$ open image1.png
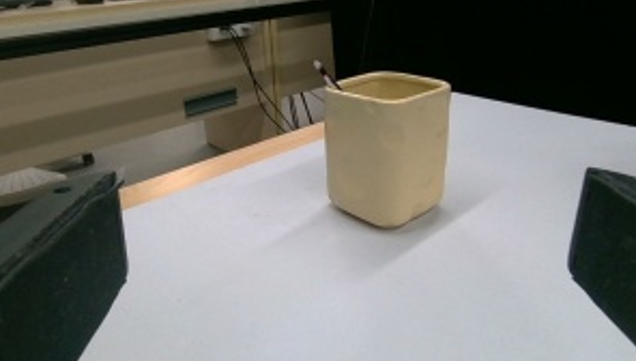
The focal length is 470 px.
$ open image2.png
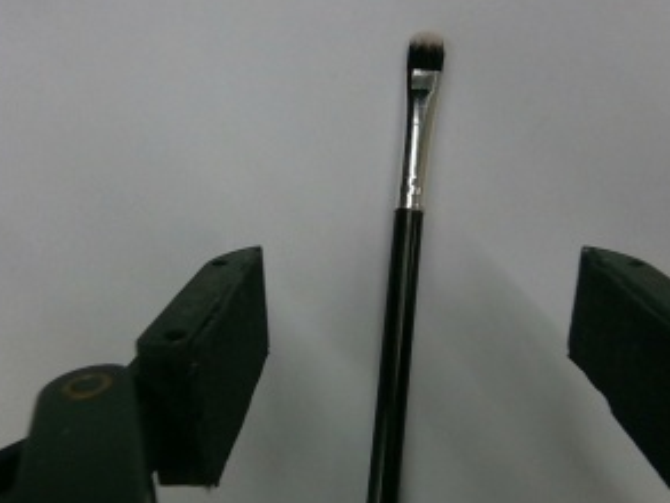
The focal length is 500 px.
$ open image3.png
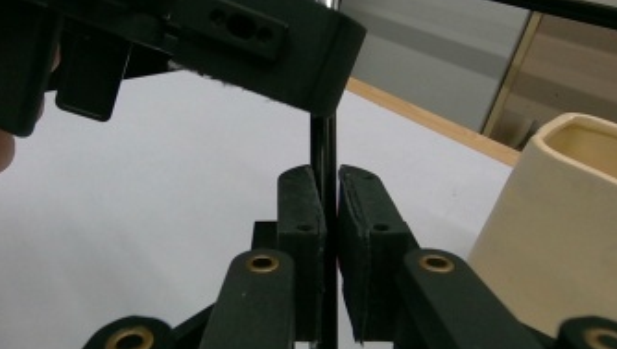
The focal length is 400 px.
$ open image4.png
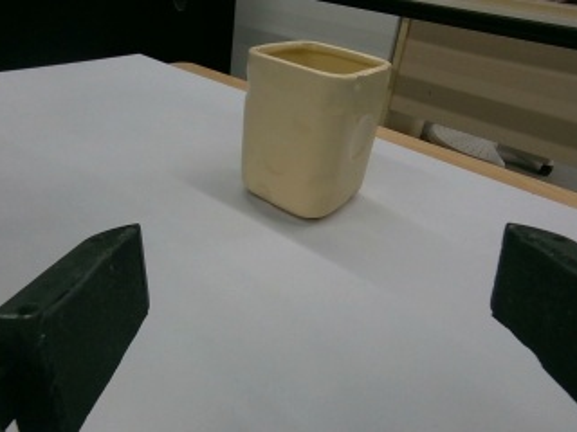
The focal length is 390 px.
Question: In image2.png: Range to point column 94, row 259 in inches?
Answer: It's 5.3 inches away.

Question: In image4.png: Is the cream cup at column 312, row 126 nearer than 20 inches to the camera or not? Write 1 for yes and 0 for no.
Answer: 1

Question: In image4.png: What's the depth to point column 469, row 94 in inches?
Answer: I'd say 52.8 inches.

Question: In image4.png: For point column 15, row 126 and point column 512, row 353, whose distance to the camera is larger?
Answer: The more distant is point column 15, row 126.

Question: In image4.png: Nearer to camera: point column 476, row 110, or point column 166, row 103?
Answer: Point column 166, row 103.

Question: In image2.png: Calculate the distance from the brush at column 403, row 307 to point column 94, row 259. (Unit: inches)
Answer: Close to 3.2 inches.

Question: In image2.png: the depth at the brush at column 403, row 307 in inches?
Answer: Approximately 4.9 inches.

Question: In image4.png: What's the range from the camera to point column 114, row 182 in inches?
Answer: Point column 114, row 182 sits about 12.2 inches away.

